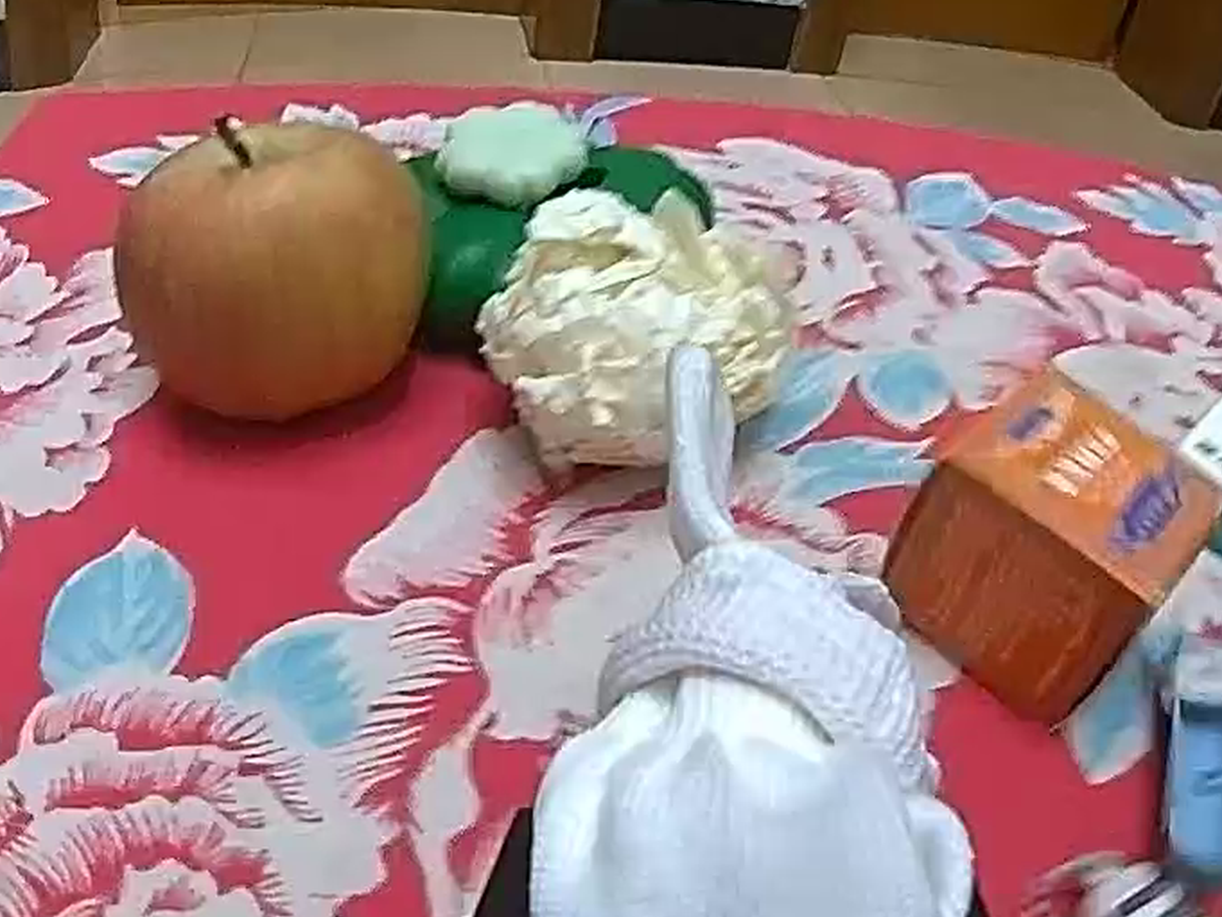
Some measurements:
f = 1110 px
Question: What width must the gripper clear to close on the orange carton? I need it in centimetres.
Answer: Side to side, the width of the orange carton is about 4.8cm.

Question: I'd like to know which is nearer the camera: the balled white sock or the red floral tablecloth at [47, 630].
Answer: Between the balled white sock and the red floral tablecloth, the one more in the foreground is the balled white sock.

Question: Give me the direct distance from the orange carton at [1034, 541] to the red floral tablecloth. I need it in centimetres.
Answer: The estimated distance from the red floral tablecloth to the orange carton is 18.9cm.

